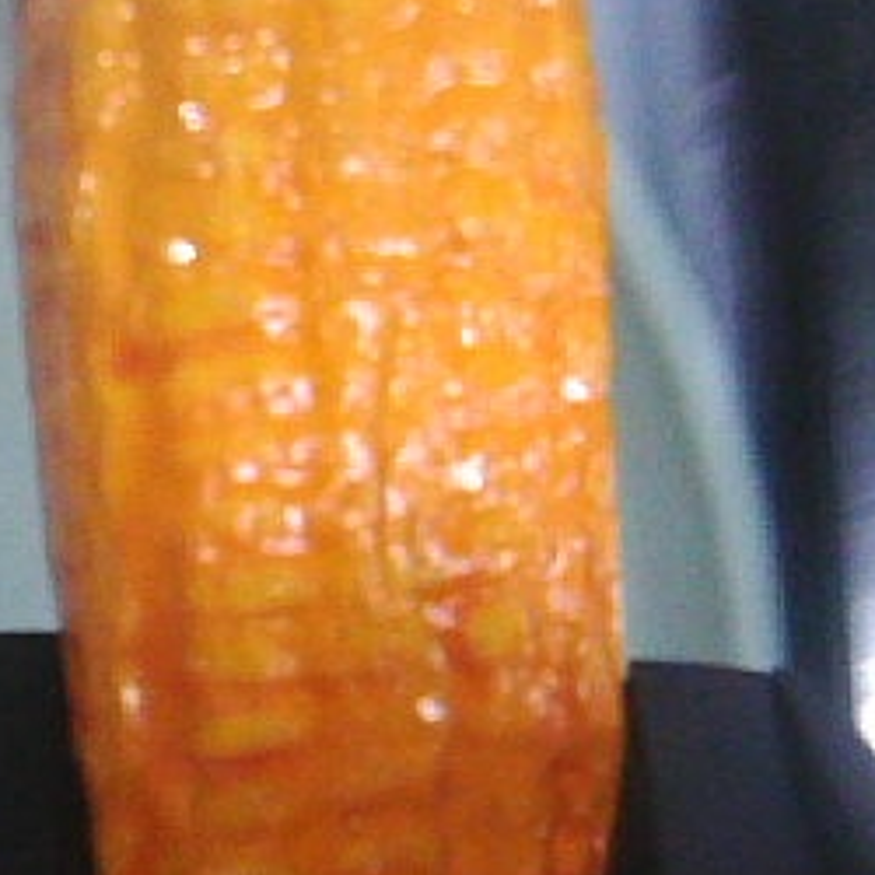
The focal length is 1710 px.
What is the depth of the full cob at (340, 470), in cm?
9.9
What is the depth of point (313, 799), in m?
0.09
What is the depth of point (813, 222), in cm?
16.7
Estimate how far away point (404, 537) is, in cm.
9.2
